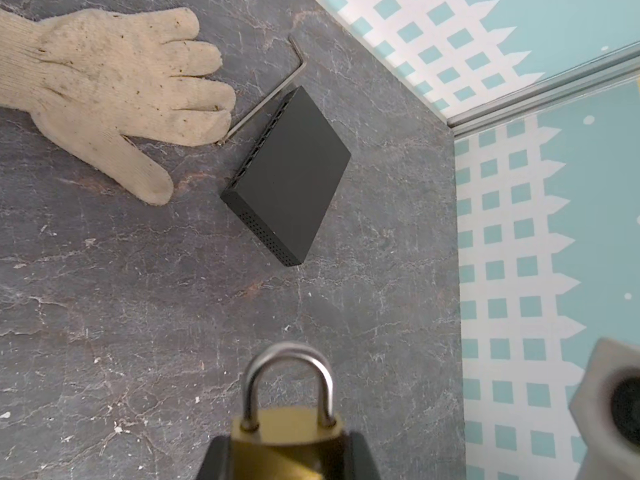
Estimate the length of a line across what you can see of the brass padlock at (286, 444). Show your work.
Real size: about 2.3 cm
Edge pixels: (231, 444), (342, 444)
Size in the image = 342 - 231 = 111 px
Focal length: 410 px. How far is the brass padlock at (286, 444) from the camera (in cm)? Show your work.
Depth = focal length * real size / size in the image = 410 * 2.3 / 111 = 8.5 cm
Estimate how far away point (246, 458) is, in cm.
8.3
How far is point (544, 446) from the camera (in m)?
0.576
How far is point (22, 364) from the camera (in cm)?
26.1
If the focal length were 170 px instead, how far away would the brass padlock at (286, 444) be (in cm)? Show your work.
Depth = focal length * real size / size in the image = 170 * 2.3 / 111 = 3.5 cm
